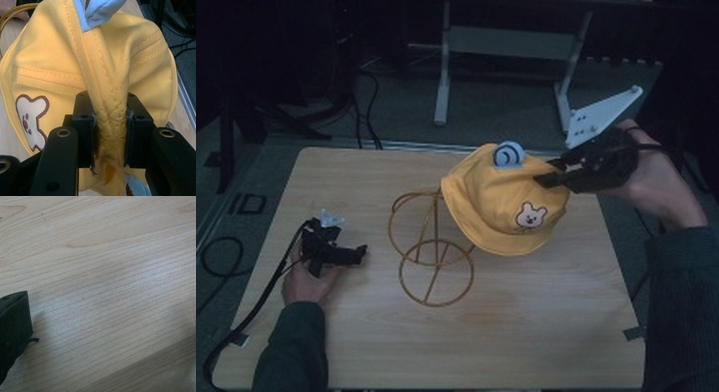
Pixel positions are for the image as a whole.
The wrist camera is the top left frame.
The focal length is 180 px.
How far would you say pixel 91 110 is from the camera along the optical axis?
8.5 cm

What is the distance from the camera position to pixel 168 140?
6.9 centimetres

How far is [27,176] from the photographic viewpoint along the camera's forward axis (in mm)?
62

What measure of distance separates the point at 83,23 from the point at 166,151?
0.064m

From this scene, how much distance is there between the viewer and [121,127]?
8.9 centimetres

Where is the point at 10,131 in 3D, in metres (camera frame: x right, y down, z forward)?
(-0.192, 0.073, 0.377)

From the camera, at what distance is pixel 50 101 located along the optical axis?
0.118 metres

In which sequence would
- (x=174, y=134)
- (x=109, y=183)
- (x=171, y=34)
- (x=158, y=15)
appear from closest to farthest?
(x=174, y=134), (x=109, y=183), (x=158, y=15), (x=171, y=34)

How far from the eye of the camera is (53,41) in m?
0.117

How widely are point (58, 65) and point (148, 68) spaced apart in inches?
2.63

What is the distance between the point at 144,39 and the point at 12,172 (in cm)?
11.2

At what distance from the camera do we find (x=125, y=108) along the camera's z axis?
0.090 metres

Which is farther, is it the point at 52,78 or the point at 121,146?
the point at 52,78

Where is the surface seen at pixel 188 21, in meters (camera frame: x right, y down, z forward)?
(0.736, -0.626, 1.491)

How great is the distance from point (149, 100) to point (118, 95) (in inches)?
2.84

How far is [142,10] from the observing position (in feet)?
5.182

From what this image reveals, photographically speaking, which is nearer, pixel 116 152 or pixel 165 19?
pixel 116 152
